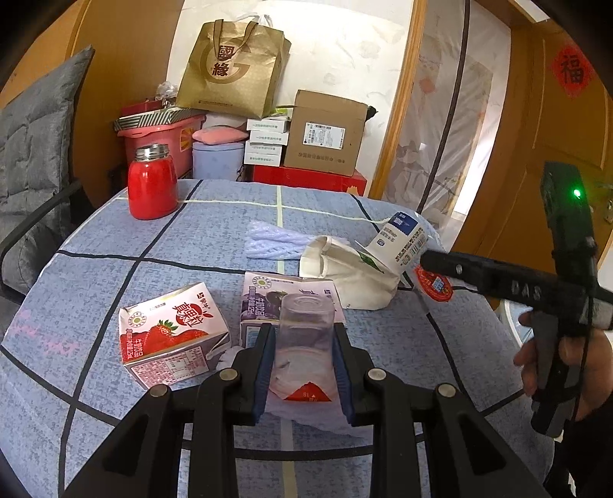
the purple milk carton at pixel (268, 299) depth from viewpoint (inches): 6.3
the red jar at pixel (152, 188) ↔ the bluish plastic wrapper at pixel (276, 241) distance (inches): 7.9
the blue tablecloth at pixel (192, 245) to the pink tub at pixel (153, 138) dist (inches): 21.2
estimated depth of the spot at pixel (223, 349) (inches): 5.4
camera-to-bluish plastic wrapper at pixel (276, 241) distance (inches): 9.5
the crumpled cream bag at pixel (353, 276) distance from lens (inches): 8.7
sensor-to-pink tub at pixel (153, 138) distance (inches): 20.1
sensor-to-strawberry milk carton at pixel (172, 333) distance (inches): 4.9
